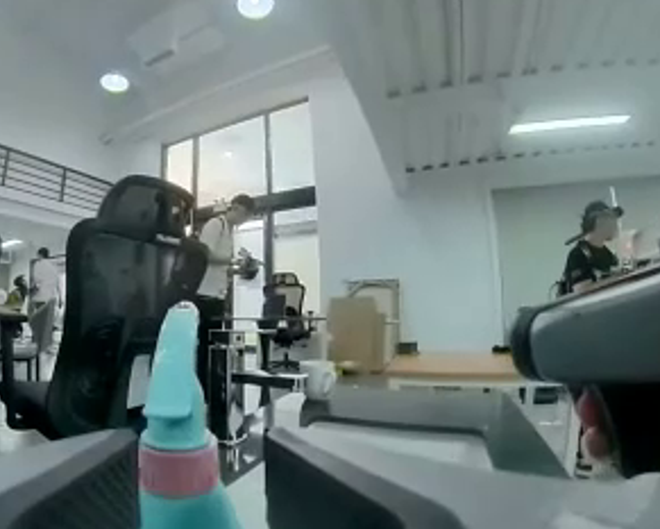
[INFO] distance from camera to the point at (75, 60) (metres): 4.2
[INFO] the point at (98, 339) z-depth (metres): 0.8
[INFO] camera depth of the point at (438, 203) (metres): 4.8
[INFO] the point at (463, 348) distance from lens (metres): 4.5
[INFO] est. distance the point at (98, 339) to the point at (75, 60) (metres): 6.2
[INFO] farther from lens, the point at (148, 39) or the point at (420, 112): point at (148, 39)
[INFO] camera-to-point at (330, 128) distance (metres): 5.3
